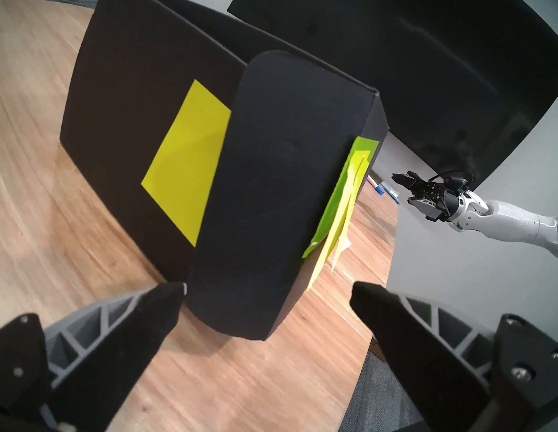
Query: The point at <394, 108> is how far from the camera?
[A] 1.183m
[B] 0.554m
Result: A
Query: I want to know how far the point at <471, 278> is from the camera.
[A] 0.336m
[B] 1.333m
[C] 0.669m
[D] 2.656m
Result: B
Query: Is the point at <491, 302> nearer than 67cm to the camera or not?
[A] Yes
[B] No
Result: B
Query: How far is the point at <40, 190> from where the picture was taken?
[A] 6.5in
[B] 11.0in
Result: A
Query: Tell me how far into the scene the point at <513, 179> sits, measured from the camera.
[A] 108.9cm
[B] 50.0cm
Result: A
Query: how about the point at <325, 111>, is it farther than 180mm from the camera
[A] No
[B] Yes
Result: A
